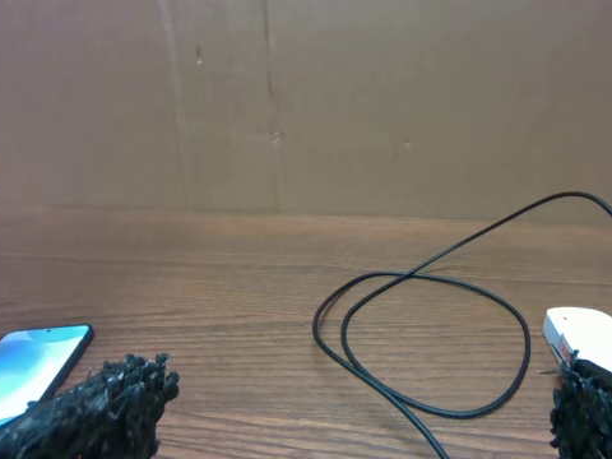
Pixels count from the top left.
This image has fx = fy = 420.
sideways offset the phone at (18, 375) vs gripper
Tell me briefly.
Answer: 27.5 cm left.
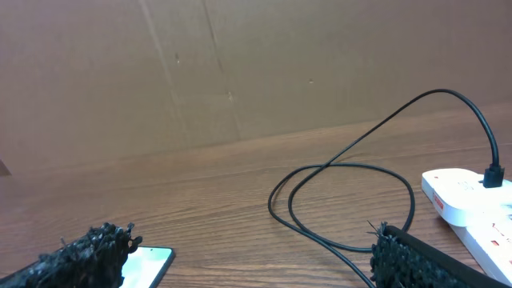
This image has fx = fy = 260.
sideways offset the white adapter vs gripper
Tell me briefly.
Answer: 21.5 cm right.
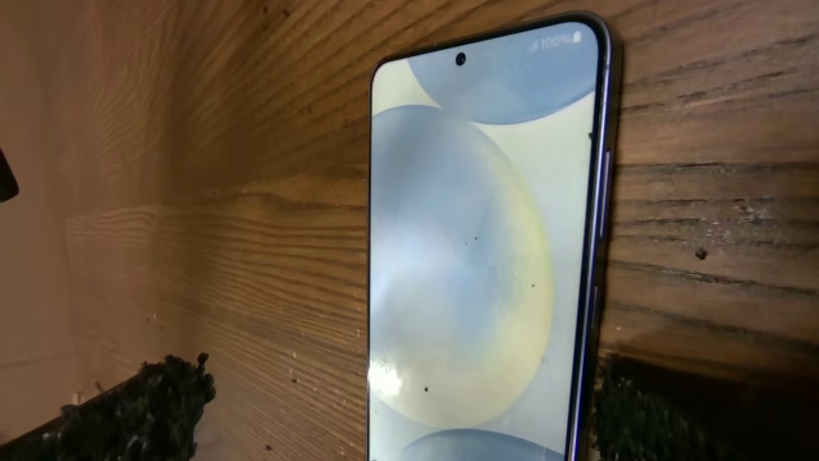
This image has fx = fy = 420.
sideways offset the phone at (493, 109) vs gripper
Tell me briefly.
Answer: 2.2 cm right.
